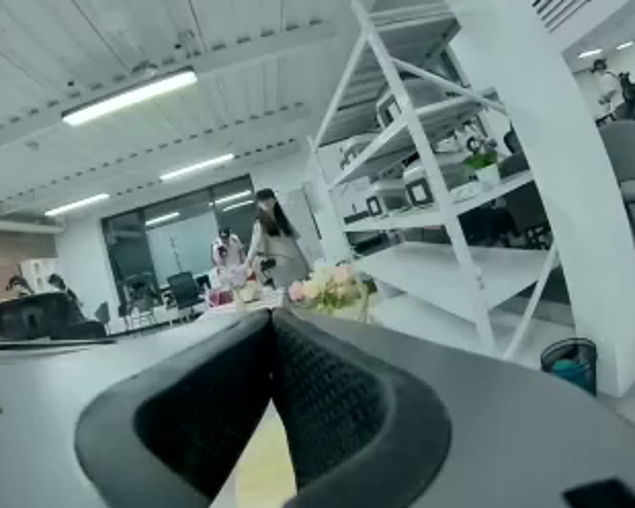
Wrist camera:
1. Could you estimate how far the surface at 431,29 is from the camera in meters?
1.3
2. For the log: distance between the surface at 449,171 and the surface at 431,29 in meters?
0.7
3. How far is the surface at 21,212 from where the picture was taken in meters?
4.1
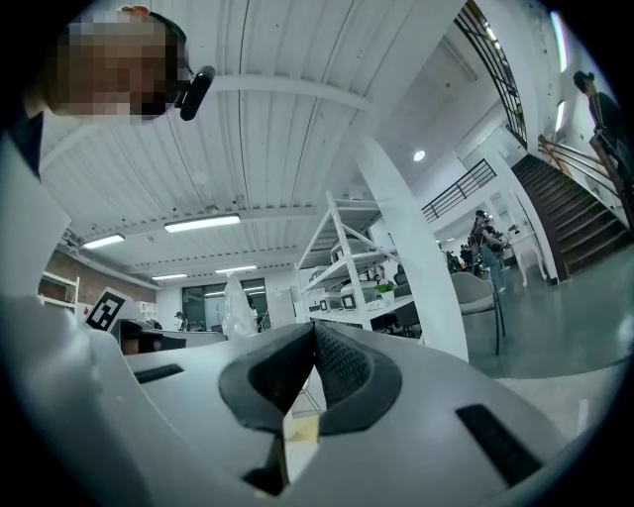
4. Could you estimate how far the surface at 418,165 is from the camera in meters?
5.0
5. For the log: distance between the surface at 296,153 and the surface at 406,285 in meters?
1.9
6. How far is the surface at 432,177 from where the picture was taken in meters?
5.0
